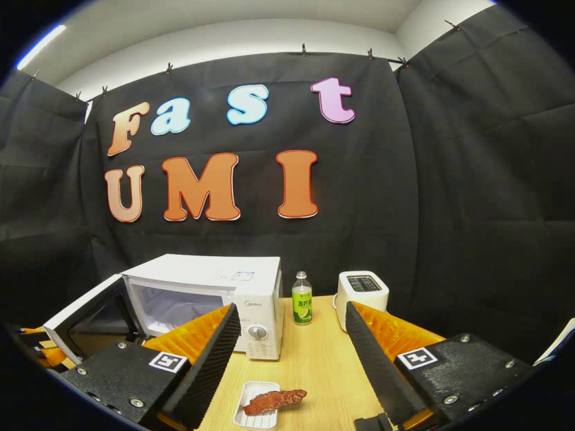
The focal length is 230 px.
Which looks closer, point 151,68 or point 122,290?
point 122,290

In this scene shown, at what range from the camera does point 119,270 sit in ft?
3.376

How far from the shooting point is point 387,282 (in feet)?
3.065

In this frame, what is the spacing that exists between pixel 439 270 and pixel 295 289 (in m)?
0.681

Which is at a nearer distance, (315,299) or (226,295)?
(226,295)

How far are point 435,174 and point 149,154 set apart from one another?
4.535 feet

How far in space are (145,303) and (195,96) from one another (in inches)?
41.34

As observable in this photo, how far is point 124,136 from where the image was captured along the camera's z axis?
904 mm

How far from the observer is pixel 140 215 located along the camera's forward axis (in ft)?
3.052

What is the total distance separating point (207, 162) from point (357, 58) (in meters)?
1.030

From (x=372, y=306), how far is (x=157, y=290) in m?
0.677

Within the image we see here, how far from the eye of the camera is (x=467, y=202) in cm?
66.6

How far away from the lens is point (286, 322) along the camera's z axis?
66.2 centimetres

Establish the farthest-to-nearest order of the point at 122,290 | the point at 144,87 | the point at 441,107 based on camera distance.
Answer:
1. the point at 144,87
2. the point at 441,107
3. the point at 122,290

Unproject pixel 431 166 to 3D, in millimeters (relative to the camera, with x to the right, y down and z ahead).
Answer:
(682, -255, 864)

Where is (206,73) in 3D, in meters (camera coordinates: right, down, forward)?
(-0.432, -0.846, 0.882)

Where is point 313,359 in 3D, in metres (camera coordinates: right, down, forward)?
(0.065, 0.421, 0.455)

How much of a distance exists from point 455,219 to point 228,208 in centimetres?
97.4

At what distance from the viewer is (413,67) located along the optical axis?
83.6 centimetres

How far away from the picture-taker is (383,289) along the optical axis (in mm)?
548

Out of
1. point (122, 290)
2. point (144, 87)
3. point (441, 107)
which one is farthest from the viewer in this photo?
point (144, 87)

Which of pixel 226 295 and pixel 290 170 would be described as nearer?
pixel 226 295

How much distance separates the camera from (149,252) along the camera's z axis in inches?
37.38
